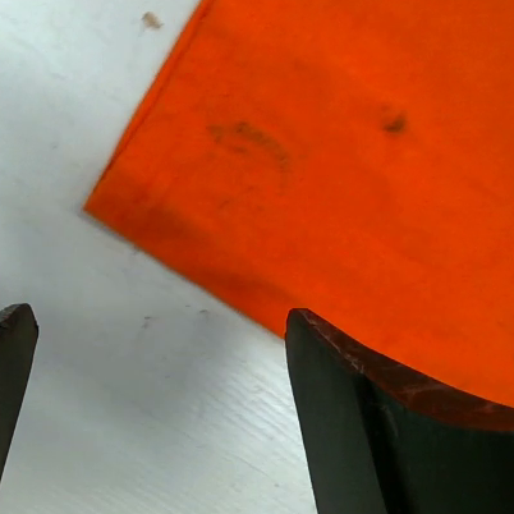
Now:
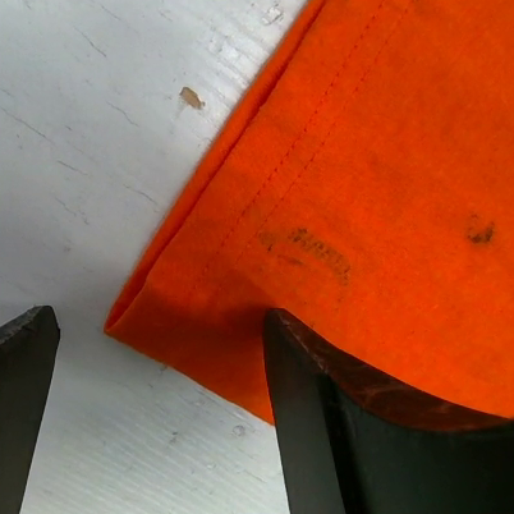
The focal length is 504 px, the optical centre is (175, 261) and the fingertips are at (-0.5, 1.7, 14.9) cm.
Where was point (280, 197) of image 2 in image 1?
[224, 94]
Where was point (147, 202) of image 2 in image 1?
[118, 104]
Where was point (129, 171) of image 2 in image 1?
[104, 81]
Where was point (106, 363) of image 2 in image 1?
[86, 247]
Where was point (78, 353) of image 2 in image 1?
[62, 238]
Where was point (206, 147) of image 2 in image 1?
[164, 58]
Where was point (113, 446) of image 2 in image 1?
[91, 334]
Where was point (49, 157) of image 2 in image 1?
[41, 71]
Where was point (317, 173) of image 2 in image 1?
[252, 73]
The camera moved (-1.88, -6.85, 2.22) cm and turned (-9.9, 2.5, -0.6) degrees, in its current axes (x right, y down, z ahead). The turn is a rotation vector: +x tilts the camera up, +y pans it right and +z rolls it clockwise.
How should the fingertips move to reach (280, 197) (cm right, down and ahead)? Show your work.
Match in image 1: (224, 94)
Lens distortion: small
With the camera's turn undone = (224, 94) rotated by (9.9, -2.5, 0.6) degrees = (207, -8)
Parallax in y = -8 - 197 = -205 px
Pixels from centre = -8 - 261 = -269 px
Depth = (focal length * move down - pixels from centre * move ahead) / parallax = (504 * (-6.85) - (-269) * 2.22) / (-205) = (-3452.4 - (-597.18)) / (-205) = -2855.22 / (-205) = 13.9 cm
Right of the camera = (x - centre x) * depth / focal length = (280 - 175) * 13.9 / 504 = 2.9 cm
Down from the camera = (y - centre y) * depth / focal length = (197 - 261) * 13.9 / 504 = -1.8 cm
Offset = (right, down, depth) - fingertips = (2.9, -1.8, 13.9) - (-0.5, 1.7, 14.9) = (3.4, -3.5, -1.0) cm
Between the fingers? no
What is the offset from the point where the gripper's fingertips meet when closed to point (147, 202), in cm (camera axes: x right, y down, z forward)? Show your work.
Match in image 1: (118, 104)
Lens distortion: small
With the camera's turn undone = (118, 104) rotated by (9.9, -2.5, 0.6) degrees = (93, 0)
Parallax in y = 0 - 202 = -202 px
Pixels from centre = 0 - 261 = -261 px
Depth = (focal length * move down - pixels from centre * move ahead) / parallax = (504 * (-6.85) - (-261) * 2.22) / (-202) = (-3452.4 - (-579.42)) / (-202) = -2872.98 / (-202) = 14.2 cm
Right of the camera = (x - centre x) * depth / focal length = (147 - 175) * 14.2 / 504 = -0.8 cm
Down from the camera = (y - centre y) * depth / focal length = (202 - 261) * 14.2 / 504 = -1.7 cm
Offset = (right, down, depth) - fingertips = (-0.8, -1.7, 14.2) - (-0.5, 1.7, 14.9) = (-0.3, -3.4, -0.7) cm
Between the fingers? no
